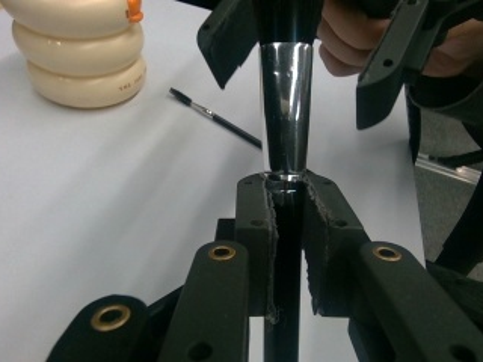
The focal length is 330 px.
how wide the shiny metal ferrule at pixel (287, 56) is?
12 mm
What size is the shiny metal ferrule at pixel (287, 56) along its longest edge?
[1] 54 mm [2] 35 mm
[2] 35 mm
